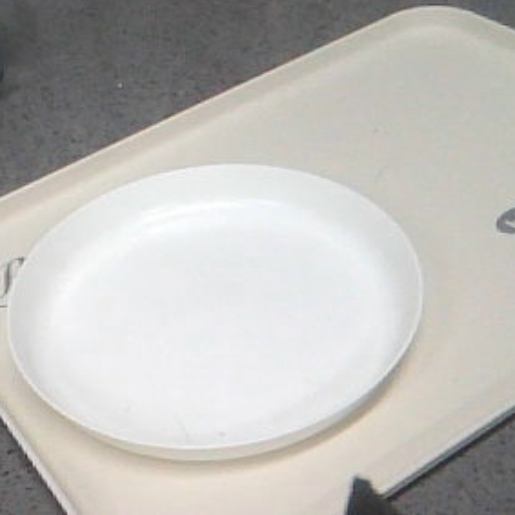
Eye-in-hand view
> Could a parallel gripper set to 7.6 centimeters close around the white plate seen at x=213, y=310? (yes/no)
No
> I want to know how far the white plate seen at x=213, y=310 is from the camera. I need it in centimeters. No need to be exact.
I'd estimate 41 centimeters.
